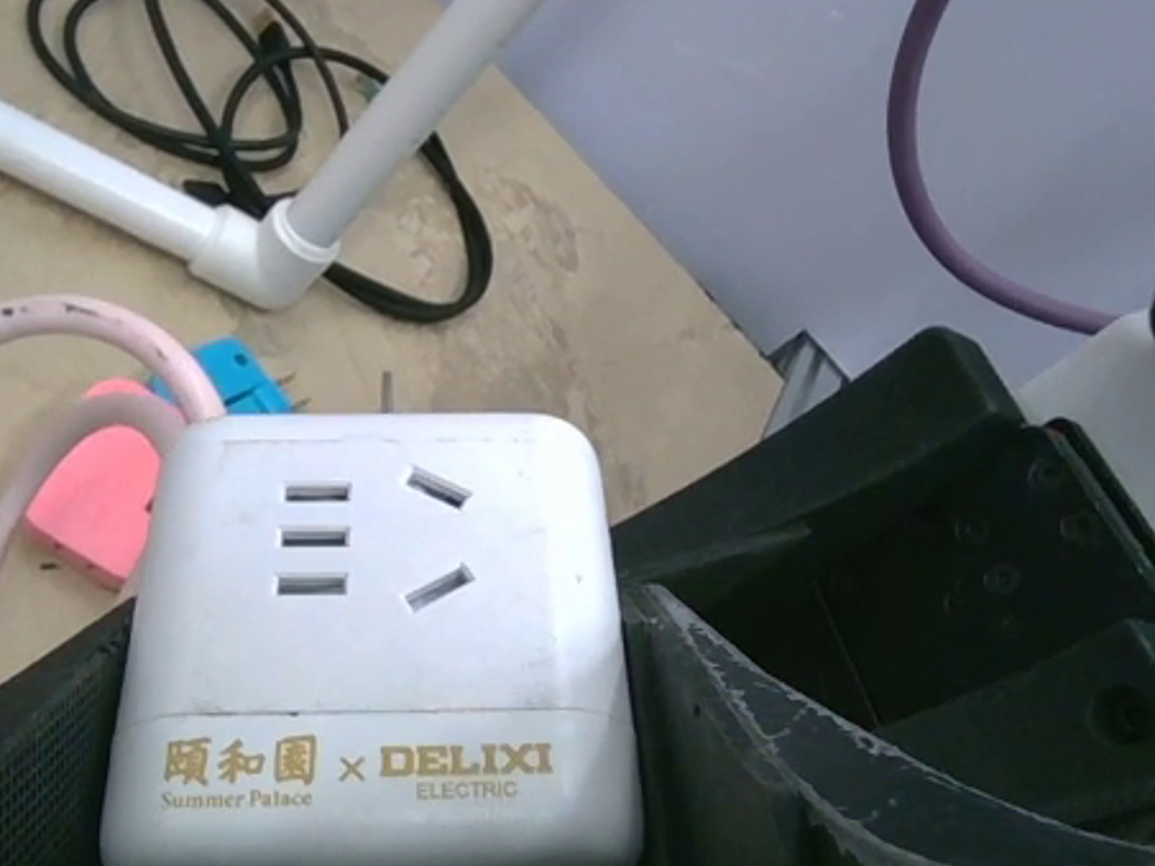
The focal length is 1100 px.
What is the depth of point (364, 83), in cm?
63.1
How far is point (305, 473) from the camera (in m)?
0.131
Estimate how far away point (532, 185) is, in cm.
69.5
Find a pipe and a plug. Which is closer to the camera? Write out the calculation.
Pipe: pixel (463, 39), depth ≈ 38.7 cm
Plug: pixel (374, 785), depth ≈ 11.2 cm
Depths: 11.2 < 38.7
Closer to the camera: plug
